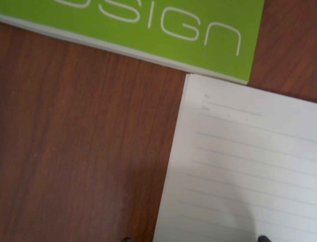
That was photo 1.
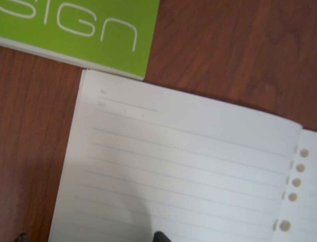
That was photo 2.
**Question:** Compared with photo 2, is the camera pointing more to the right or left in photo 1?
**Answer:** left

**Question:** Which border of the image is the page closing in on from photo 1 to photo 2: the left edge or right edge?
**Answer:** left edge

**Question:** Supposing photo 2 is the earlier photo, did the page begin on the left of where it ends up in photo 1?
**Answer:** yes

